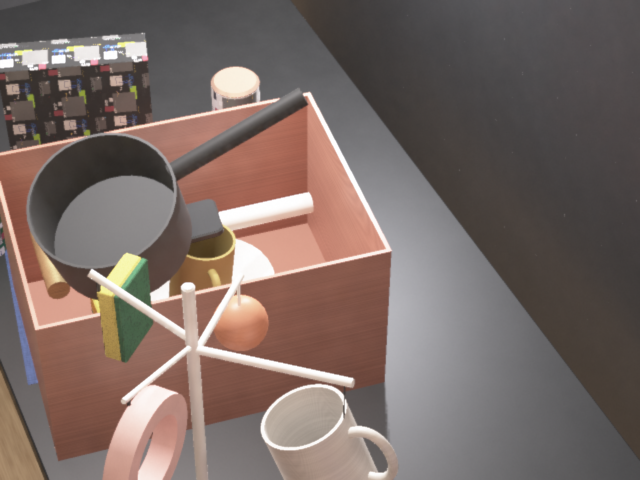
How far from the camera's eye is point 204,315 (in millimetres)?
1714

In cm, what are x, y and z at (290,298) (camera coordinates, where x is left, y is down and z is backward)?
(3.3, 6.5, -173.9)

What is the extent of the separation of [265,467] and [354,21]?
0.898 meters

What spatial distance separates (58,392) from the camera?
172.2 centimetres

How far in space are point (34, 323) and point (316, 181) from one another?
479 mm

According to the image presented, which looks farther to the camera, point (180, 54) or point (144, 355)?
point (180, 54)

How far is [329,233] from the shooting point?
1984 mm

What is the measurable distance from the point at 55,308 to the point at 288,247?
0.314 m

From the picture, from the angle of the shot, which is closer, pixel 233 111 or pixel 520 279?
pixel 233 111

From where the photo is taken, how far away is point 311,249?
80.86 inches

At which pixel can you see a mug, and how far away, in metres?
(331, 452), 1.443 metres

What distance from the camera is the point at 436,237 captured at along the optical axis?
2.077 m

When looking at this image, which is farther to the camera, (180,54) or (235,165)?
(180,54)

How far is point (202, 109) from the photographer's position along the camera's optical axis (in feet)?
7.454

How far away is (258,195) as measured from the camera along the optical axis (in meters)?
2.029

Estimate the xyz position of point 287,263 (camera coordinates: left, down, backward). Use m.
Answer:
(0.042, 0.031, -2.034)

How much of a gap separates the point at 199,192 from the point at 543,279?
474 mm

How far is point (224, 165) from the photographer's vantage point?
1976 millimetres

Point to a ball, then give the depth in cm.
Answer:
(242, 324), 155.6 cm
